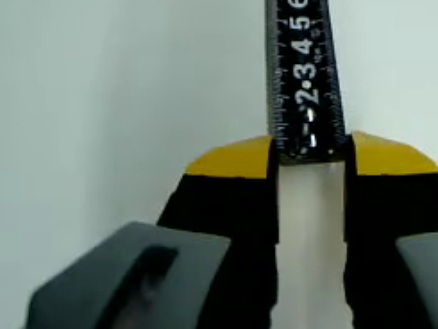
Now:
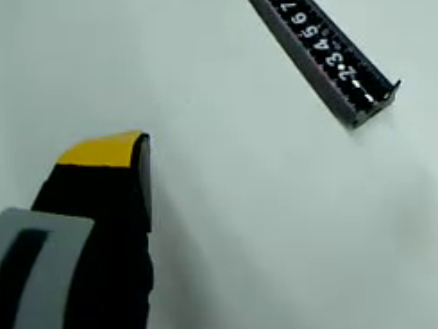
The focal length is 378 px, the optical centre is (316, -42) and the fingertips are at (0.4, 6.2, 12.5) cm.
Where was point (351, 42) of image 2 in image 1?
[335, 61]
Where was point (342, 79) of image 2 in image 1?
[296, 101]
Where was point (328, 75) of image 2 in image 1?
[281, 88]
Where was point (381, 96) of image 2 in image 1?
[325, 148]
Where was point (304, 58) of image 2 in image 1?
[272, 52]
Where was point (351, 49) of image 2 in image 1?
[330, 69]
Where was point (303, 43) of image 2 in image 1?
[280, 34]
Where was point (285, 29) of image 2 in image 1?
[273, 7]
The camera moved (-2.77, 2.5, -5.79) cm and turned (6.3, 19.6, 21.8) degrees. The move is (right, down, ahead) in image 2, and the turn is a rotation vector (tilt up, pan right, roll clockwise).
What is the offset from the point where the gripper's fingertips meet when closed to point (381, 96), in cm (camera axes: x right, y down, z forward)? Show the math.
In image 1: (325, 148)
Lens distortion: too large to triangulate
Depth: about 16.0 cm
Right of the camera: about 2.9 cm
Down from the camera: about 6.2 cm
From the fingertips = (right, down, depth) - fingertips = (2.9, 6.2, 16.0) - (0.4, 6.2, 12.5) = (2.5, 0.0, 3.5) cm
If I closed now, would that point be between the fingertips? no
